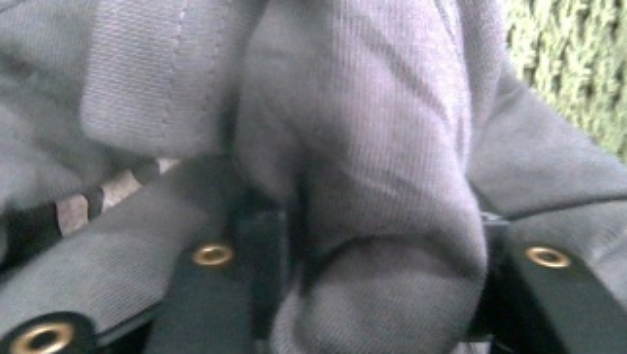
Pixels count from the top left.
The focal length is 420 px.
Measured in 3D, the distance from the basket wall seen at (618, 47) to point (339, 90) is 12.7 cm.
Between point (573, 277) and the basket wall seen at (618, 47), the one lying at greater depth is the basket wall seen at (618, 47).
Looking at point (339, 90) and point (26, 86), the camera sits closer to point (339, 90).
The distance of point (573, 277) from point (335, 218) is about 4.0 cm.
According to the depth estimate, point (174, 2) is 8.2 cm from the camera.
